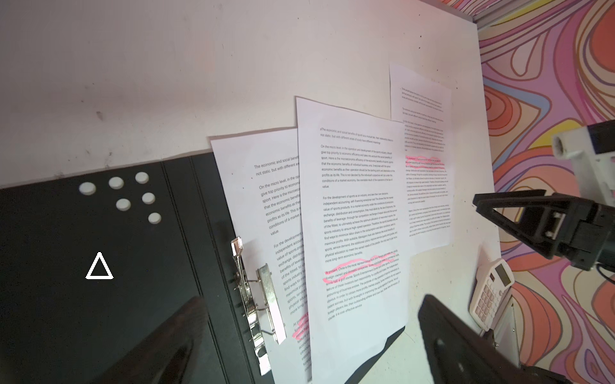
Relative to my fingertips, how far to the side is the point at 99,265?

For the fingers to line up with the point at 99,265, the hand should shift 14.1 cm left.

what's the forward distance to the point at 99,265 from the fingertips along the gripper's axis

Projected onto the approach axis, the distance from the fingertips to the point at 99,265 comes to 4.9 cm.

